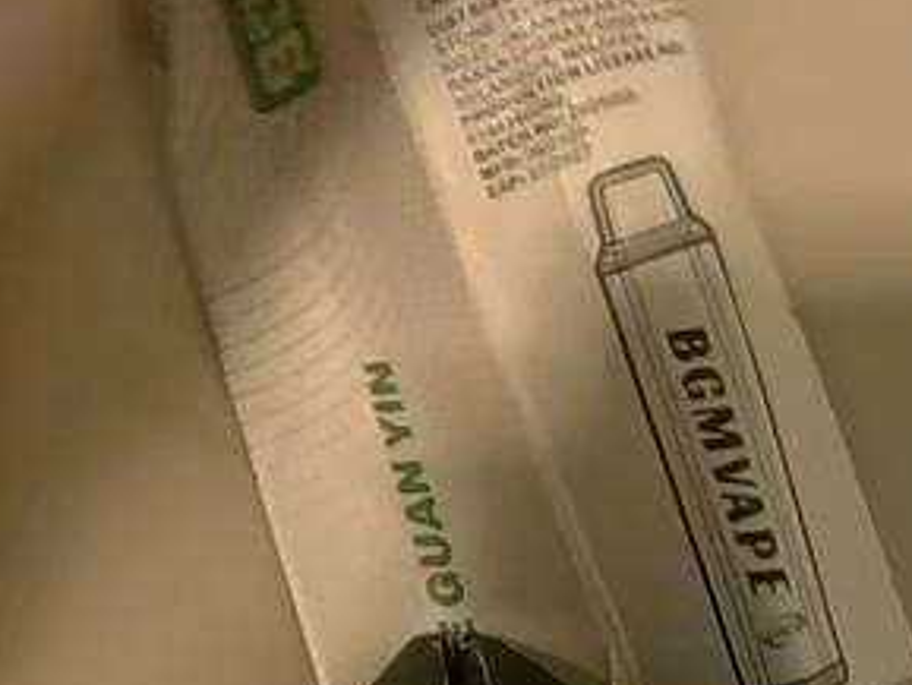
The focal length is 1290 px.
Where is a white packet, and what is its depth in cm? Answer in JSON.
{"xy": [528, 396], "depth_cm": 10.2}
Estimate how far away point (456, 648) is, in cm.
9.3
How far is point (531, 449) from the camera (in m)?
0.102
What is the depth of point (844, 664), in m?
0.097
